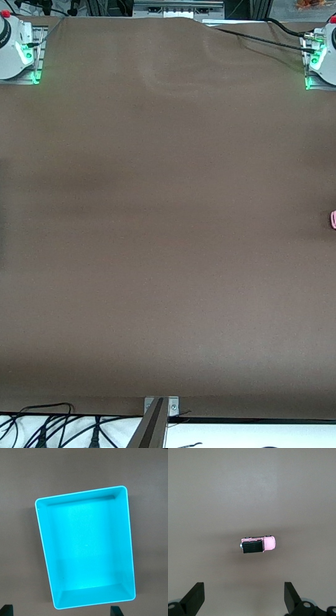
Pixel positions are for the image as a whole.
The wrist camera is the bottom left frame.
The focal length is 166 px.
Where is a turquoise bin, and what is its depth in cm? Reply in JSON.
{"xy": [86, 593], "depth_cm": 54.4}
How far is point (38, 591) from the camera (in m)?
0.587
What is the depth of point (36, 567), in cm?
57.1
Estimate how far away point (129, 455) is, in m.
0.502
